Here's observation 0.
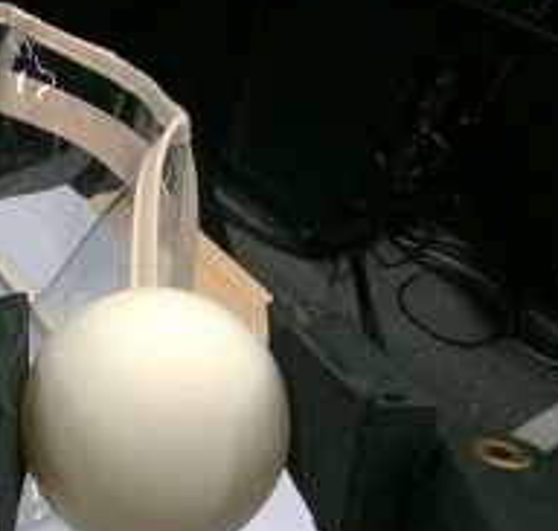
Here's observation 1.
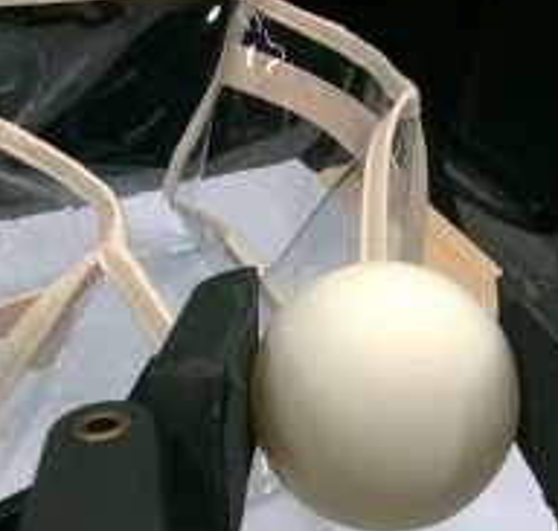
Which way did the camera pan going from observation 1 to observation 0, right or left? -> right
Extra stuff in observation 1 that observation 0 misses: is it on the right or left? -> left
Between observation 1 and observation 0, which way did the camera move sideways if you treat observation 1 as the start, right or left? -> right
